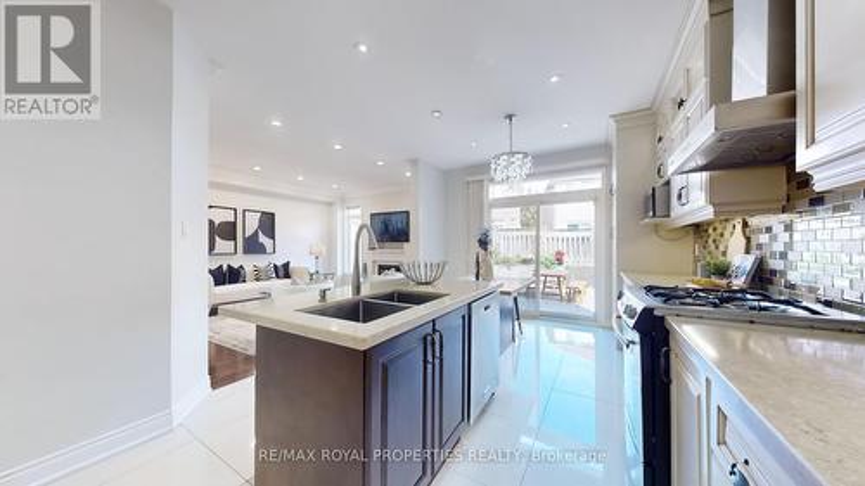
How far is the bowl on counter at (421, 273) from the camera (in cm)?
223.0
